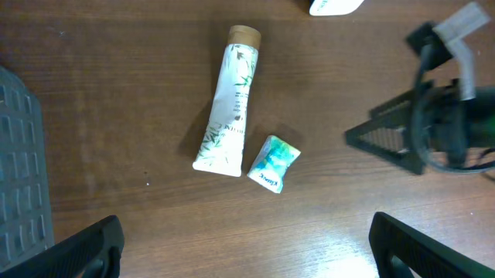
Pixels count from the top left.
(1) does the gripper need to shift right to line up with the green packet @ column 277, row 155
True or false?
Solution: true
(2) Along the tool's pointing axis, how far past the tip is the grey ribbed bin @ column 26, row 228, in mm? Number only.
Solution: 117
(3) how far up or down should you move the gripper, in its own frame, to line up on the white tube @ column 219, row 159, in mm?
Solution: 109 down
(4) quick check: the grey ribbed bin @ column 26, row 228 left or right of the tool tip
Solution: left
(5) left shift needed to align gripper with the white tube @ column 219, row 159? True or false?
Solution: true
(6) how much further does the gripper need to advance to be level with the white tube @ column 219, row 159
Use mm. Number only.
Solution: 235
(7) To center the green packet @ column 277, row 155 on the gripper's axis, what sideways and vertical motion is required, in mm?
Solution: 42 right, 109 down
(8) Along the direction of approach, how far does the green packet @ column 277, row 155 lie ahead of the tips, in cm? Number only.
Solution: 24.6
